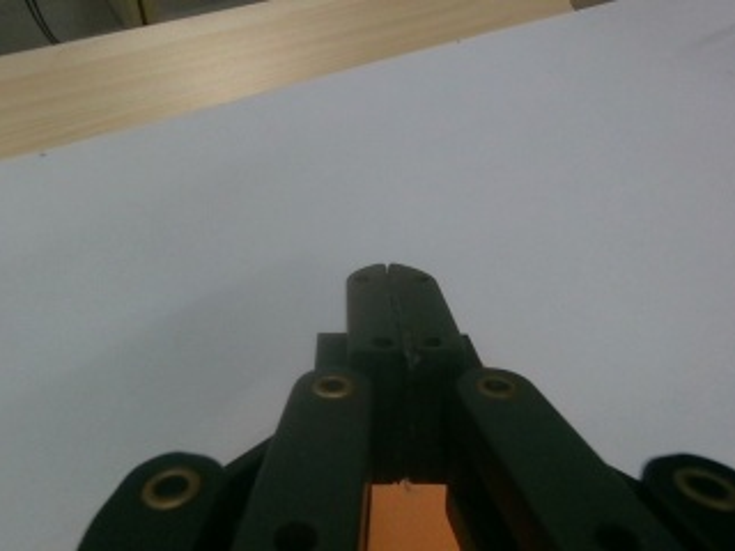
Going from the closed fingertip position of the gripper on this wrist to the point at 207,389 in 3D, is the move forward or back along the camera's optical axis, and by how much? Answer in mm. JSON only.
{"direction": "forward", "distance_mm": 29}

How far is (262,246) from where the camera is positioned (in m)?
0.173

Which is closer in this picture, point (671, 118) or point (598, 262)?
point (598, 262)

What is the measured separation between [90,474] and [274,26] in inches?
9.89

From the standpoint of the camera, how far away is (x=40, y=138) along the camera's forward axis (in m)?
0.214

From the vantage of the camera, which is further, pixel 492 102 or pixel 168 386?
pixel 492 102

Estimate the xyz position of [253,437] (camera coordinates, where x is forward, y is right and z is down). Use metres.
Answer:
(0.138, -0.032, 0.045)

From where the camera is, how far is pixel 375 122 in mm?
216

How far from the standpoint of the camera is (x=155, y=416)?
137 mm

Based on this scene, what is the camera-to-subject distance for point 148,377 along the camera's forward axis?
0.466ft

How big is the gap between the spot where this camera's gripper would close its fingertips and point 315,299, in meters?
0.055

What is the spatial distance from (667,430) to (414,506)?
0.089m

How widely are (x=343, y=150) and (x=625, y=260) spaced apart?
11.7 cm

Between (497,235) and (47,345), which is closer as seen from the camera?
(47,345)

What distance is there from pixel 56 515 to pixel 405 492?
0.288 feet

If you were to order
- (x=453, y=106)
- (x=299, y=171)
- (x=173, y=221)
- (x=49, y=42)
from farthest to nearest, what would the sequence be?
1. (x=49, y=42)
2. (x=453, y=106)
3. (x=299, y=171)
4. (x=173, y=221)

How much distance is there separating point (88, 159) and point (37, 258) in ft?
0.151

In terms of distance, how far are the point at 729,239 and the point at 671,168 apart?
0.040 m

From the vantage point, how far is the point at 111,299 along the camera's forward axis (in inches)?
6.04

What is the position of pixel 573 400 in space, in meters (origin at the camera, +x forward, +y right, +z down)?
(0.159, 0.064, 0.039)

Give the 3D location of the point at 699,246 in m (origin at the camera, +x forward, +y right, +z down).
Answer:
(0.204, 0.131, -0.011)

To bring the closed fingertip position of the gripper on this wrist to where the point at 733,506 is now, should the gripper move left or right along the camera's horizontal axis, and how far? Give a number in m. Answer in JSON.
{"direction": "right", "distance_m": 0.036}

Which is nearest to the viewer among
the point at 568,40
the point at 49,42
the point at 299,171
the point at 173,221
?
the point at 173,221

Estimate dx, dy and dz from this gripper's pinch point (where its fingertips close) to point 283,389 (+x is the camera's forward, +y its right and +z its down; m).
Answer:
(0.033, -0.028, 0.026)

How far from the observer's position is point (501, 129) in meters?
0.226

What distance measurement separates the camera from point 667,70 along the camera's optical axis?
0.273 meters

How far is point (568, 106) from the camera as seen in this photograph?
0.795 feet
